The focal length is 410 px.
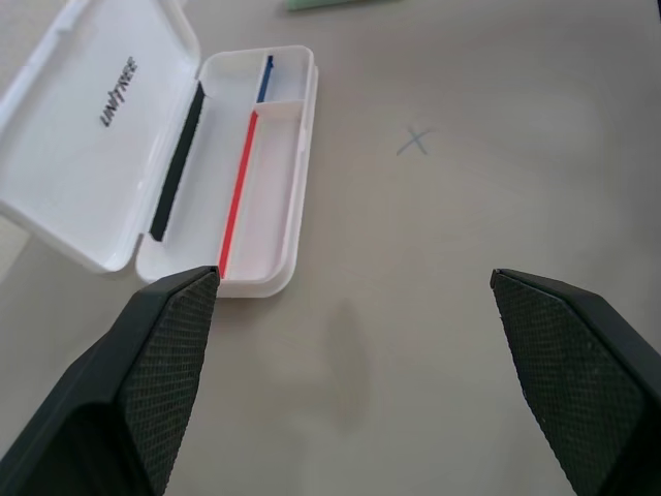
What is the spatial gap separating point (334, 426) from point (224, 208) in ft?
0.485

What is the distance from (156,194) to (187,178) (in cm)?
3.4

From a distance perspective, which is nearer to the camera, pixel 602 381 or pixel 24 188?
pixel 602 381

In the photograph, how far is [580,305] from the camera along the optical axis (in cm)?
7.3

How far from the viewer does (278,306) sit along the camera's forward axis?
8.87 inches

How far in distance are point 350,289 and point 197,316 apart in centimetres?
14.0

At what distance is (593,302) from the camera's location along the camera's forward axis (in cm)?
7.4

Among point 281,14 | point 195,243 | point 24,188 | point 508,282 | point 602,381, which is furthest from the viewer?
point 281,14

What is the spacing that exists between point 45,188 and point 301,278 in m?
0.130

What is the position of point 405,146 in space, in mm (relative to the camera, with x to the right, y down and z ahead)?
(49, -67, 265)

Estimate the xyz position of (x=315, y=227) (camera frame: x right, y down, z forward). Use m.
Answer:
(-0.009, -0.013, 0.243)

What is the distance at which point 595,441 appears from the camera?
65 millimetres

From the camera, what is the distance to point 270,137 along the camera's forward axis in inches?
11.16

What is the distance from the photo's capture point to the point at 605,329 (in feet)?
0.220

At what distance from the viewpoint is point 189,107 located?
0.929 ft

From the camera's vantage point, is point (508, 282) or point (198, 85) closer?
point (508, 282)

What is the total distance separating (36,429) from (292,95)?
0.283 meters

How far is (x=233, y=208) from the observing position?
25.6 centimetres

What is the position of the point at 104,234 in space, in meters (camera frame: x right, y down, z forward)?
(-0.121, -0.008, 0.218)

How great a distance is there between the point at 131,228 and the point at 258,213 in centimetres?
7.3

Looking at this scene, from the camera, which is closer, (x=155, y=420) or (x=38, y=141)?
(x=155, y=420)

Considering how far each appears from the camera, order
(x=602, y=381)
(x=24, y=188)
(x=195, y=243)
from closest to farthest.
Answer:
(x=602, y=381), (x=24, y=188), (x=195, y=243)

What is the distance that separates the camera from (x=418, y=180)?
25.0 centimetres
